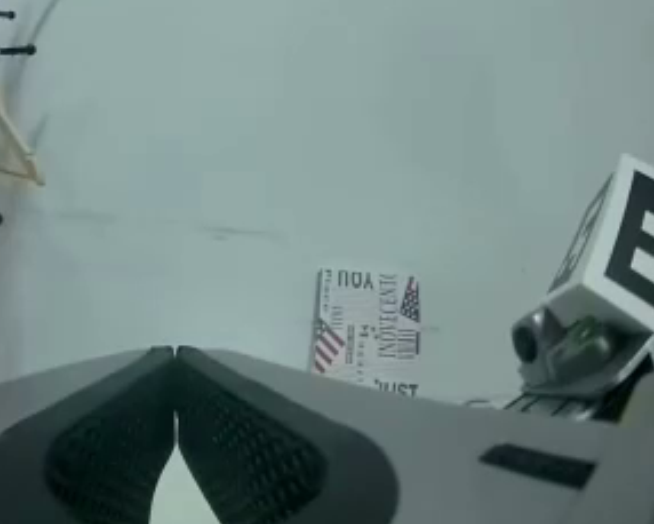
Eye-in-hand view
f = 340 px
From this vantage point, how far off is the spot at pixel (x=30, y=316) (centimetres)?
Roughly 57.8 centimetres.
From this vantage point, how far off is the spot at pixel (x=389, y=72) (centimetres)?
Roughly 61.2 centimetres.
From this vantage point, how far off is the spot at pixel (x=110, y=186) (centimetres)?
Roughly 55.9 centimetres.
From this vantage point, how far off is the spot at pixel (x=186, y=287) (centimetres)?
Roughly 61.7 centimetres.
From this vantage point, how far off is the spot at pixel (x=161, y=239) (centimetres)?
Roughly 59.4 centimetres.
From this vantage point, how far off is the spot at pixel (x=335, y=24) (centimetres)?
Roughly 58.0 centimetres.
